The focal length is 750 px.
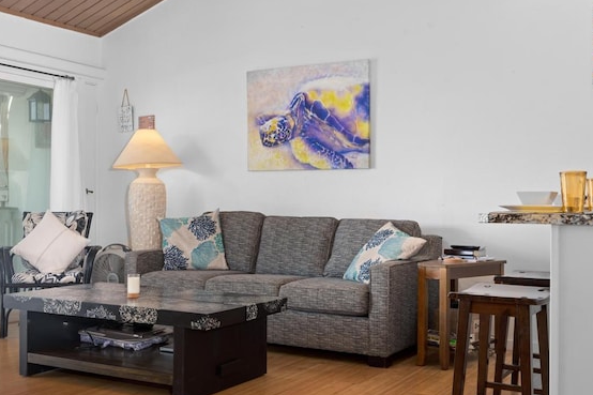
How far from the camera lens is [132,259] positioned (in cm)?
524

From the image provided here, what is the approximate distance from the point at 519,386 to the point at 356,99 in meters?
2.96

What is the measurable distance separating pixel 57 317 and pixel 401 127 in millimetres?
2623

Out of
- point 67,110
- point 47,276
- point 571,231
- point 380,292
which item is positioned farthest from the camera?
point 67,110

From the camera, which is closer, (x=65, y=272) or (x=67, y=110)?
(x=65, y=272)

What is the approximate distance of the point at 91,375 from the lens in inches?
158

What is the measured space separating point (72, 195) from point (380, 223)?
2720 millimetres

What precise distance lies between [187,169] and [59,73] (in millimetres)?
1323

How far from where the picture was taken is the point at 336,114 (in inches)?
215

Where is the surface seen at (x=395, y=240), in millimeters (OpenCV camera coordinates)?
(612, 265, 4645)

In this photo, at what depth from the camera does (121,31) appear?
258 inches

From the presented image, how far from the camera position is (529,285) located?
3294 mm

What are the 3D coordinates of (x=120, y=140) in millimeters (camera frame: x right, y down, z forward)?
(-1549, -499, 6584)

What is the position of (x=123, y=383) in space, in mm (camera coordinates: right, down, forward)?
(-895, 964, 3855)

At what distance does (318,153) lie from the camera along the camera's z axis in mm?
5552

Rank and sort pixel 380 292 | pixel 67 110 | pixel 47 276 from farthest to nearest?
pixel 67 110 → pixel 47 276 → pixel 380 292

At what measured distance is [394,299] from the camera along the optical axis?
4338 mm

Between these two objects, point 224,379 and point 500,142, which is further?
point 500,142

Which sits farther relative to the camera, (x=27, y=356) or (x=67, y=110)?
(x=67, y=110)

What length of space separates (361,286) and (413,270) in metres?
0.39

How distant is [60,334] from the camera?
4.14 m

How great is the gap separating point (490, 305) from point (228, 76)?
378 cm

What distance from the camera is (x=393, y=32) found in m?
5.30
